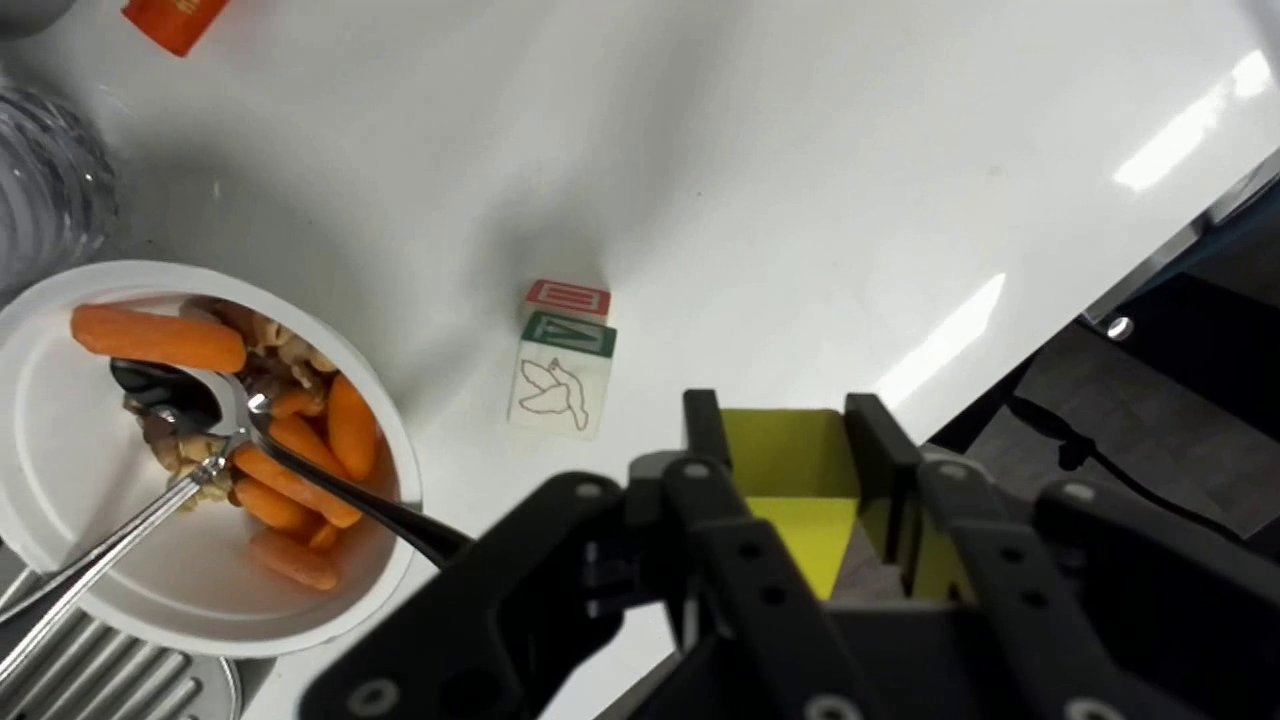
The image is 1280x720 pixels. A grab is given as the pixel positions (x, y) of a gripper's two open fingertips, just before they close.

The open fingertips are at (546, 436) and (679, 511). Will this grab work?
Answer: No

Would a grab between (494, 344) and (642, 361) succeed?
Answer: Yes

